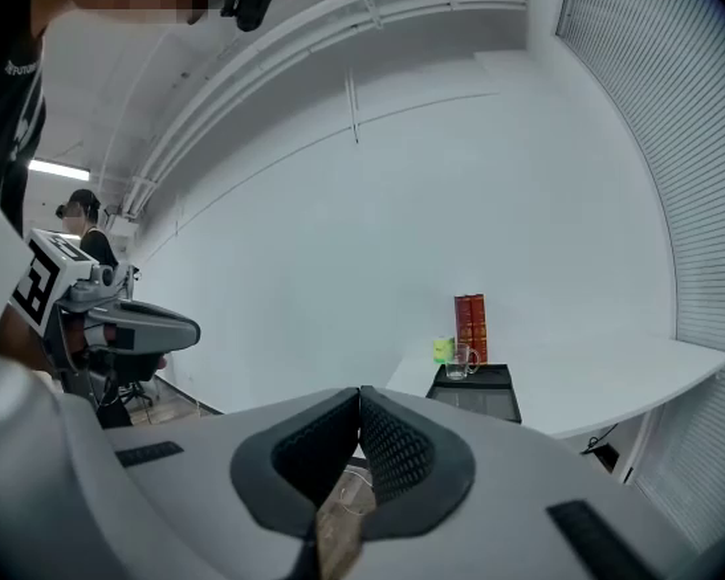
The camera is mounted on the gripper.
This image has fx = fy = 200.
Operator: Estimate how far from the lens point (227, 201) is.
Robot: Maybe 1.48 m.
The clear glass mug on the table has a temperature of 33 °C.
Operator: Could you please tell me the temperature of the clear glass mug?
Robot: The clear glass mug has a temperature of 33 °C.
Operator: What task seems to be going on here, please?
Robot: Perhaps handling tabletop items with a gripper
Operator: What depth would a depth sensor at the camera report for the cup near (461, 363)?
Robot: Roughly 0.58 m from the viewpoint.
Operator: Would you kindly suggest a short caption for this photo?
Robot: Gripper facing a white table with a glass mug
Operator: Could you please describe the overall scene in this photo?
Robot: A gripper with dark textured jaws is in the foreground, facing a white table against a plain white wall. On the table are a clear glass mug, a dark tray, a small yellow-green item and tall red objects with gold markings. On the left, another handheld gripper device with a black-and-white marker is visible, along with a person in dark clothing and a cap in the background.
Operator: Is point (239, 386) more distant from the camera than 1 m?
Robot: yes
